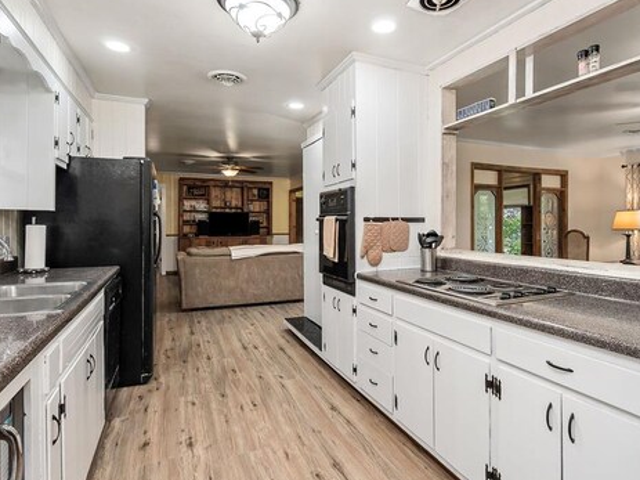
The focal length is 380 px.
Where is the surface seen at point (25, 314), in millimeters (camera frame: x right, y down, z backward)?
(-1082, 274, -1476)

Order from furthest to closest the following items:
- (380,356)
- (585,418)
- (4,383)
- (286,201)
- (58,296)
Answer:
(286,201) → (380,356) → (58,296) → (585,418) → (4,383)

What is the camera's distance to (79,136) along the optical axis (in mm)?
3210

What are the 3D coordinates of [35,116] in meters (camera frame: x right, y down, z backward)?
(-1.81, -0.79, -2.52)

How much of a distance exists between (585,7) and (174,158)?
6837mm

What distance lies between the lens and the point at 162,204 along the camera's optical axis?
8588 mm

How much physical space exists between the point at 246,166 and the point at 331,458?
6.85 metres

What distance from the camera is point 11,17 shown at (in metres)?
1.87

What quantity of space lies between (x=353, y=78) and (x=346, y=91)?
129mm

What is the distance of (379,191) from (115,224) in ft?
6.59

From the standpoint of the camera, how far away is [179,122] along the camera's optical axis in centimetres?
483

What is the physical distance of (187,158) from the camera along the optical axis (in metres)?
7.29

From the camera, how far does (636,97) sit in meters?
3.05

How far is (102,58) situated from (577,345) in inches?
138

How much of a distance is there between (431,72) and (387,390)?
7.76ft

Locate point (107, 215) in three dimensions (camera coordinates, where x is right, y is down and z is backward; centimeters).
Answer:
(-159, -19, -295)

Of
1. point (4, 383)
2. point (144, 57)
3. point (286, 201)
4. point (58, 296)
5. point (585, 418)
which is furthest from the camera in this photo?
point (286, 201)

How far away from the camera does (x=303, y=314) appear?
497 cm

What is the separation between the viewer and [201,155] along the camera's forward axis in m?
7.05

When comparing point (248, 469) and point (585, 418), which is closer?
point (585, 418)

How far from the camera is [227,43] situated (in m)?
2.67

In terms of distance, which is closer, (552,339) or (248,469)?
(552,339)

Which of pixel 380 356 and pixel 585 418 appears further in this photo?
pixel 380 356
